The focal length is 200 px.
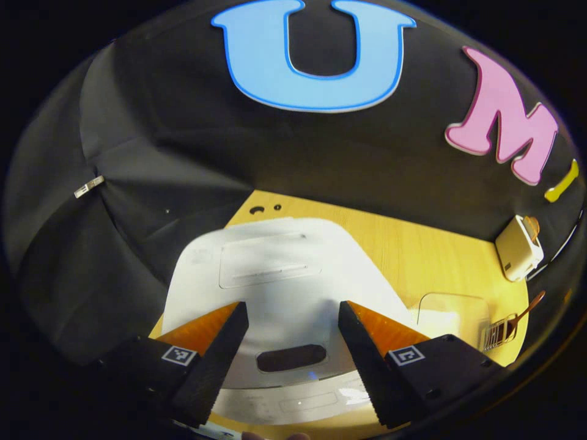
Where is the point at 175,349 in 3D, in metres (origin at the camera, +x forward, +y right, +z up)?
(0.063, -0.059, -0.073)

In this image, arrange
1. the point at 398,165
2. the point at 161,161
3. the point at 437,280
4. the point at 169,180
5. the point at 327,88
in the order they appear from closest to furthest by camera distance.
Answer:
the point at 327,88, the point at 398,165, the point at 437,280, the point at 161,161, the point at 169,180

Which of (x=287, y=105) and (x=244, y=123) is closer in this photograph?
(x=287, y=105)

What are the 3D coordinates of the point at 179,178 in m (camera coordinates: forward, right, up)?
(0.524, -0.356, 0.150)

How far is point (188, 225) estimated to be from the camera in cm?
63.7

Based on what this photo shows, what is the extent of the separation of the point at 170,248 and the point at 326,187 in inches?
22.79

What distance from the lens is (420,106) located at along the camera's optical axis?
22.1 cm

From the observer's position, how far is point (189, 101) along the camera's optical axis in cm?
30.9

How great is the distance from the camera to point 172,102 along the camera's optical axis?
1.018 ft

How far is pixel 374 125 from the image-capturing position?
28.7 cm

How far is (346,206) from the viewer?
51.3cm

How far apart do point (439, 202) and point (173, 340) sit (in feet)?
1.817

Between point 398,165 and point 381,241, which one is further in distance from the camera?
point 381,241

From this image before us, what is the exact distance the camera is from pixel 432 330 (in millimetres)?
305

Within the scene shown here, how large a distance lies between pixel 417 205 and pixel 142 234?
2.816 feet

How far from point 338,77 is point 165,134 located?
0.450 meters

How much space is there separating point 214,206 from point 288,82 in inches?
19.84

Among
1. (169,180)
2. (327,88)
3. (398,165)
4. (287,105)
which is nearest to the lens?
(327,88)

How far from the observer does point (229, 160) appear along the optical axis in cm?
46.1

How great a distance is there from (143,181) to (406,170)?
71.5 centimetres

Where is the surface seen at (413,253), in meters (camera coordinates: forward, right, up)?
(0.438, 0.316, -0.100)

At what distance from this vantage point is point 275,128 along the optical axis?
0.353 m
